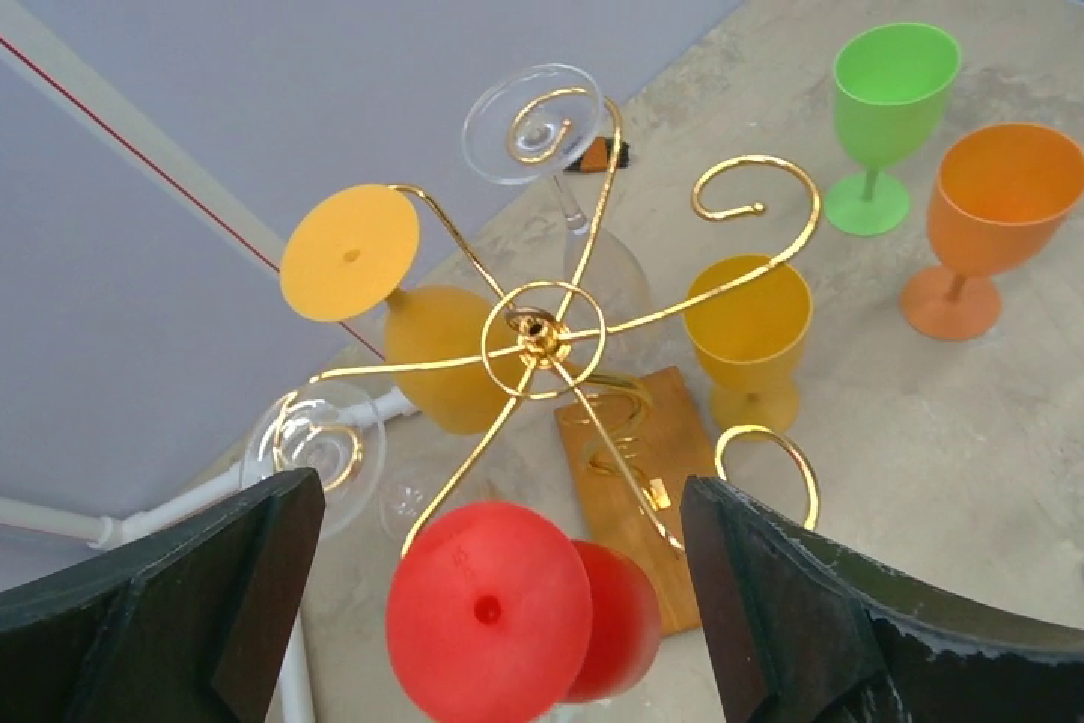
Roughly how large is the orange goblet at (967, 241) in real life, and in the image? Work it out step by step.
Physical size ≈ 17.9 cm
Opposite edges: (911, 324), (1047, 126)
Size in the image = √((1047 - 911)² + (324 - 126)²) = 240 px
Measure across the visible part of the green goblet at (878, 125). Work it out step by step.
Physical size ≈ 7.1 cm
Opposite edges: (834, 111), (924, 141)
Size in the image = √((924 - 834)² + (141 - 111)²) = 95 px
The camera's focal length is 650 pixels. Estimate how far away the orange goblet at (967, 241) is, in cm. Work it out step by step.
Distance = focal length × physical size / size in the image = 650 × 17.9 / 240 = 48.5 cm
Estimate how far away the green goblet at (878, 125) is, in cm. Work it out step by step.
Distance = focal length × physical size / size in the image = 650 × 7.1 / 95 = 48.6 cm
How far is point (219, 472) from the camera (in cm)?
70.9
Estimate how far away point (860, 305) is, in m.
0.574
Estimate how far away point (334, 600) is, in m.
0.604
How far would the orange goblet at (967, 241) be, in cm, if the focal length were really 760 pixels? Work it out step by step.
Distance = focal length × physical size / size in the image = 760 × 17.9 / 240 = 56.7 cm
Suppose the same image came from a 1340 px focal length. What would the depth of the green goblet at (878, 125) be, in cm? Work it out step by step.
Distance = focal length × physical size / size in the image = 1340 × 7.1 / 95 = 100.1 cm
